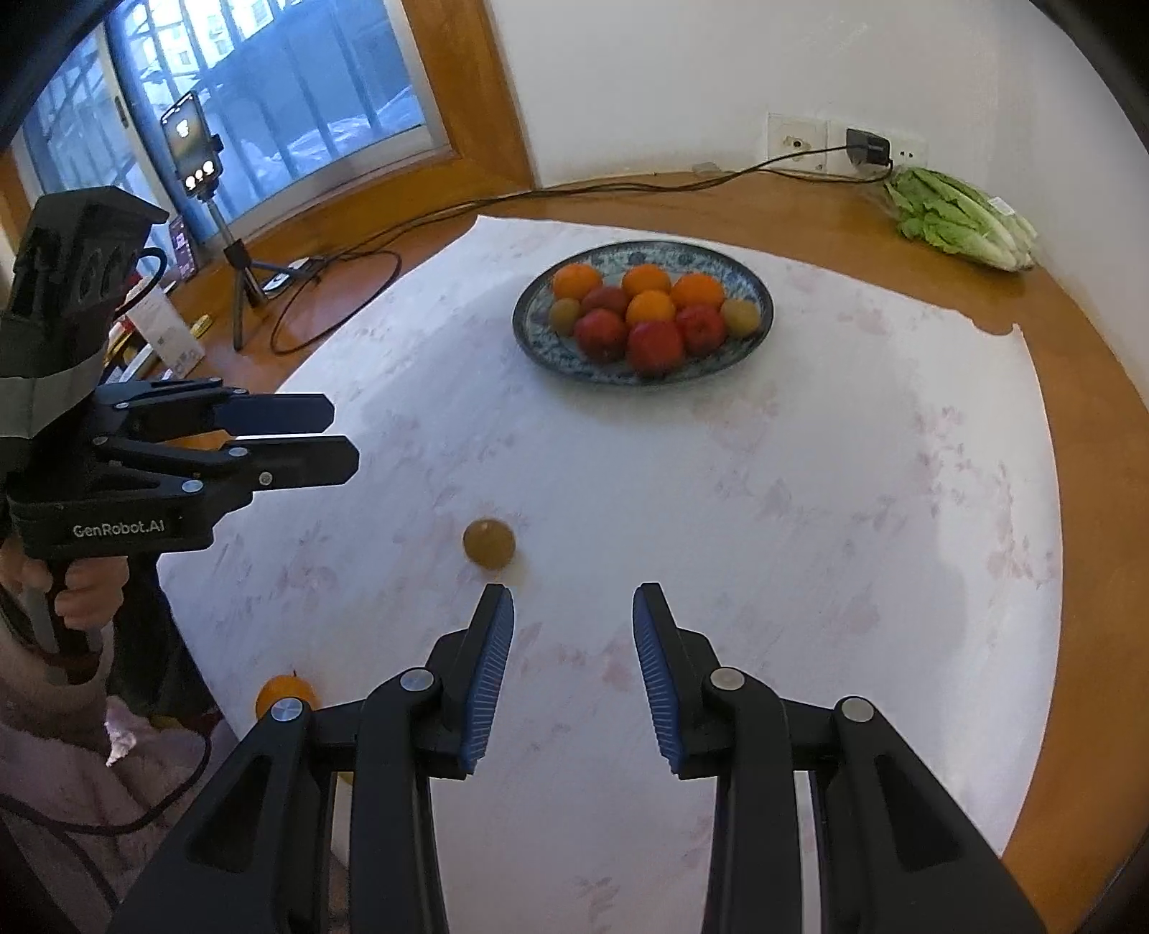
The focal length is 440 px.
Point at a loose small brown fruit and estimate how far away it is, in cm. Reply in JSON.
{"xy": [489, 544], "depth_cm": 19.4}
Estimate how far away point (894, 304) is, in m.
0.265
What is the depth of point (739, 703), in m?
0.070
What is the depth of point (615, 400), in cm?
25.3
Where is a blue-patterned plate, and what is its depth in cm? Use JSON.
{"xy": [532, 327], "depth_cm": 28.9}
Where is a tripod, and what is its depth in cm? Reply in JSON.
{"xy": [237, 255], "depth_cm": 41.6}
